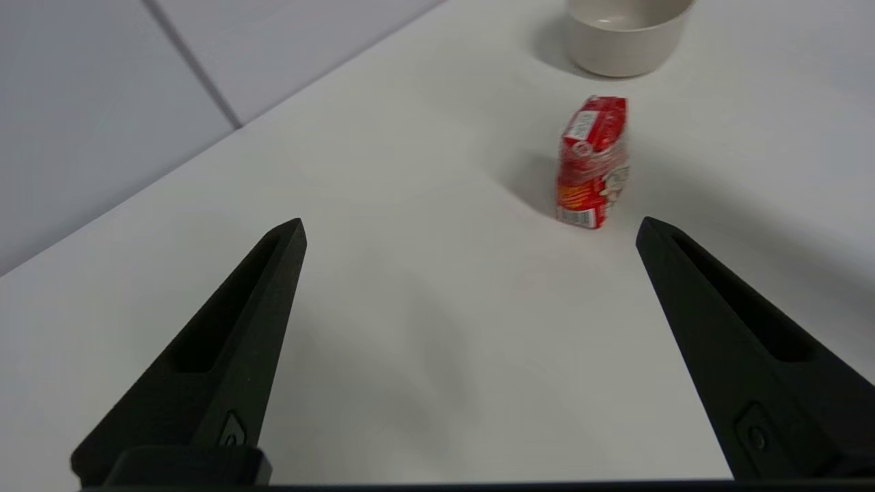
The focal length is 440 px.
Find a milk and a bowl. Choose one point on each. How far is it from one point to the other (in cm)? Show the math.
Milk: at (593, 162), depth ≈ 28.5 cm
Bowl: at (626, 35), depth ≈ 37.8 cm
Gap across the image ≈ 14.3 cm
Depth gap = 37.8 - 28.5 = 9.3 cm
Distance = √(gap across the image² + depth gap²) = √(14.3² + 9.3²) = 17.1 cm
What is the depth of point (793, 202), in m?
0.315
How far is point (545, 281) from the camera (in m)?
0.316
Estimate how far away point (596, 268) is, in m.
0.314
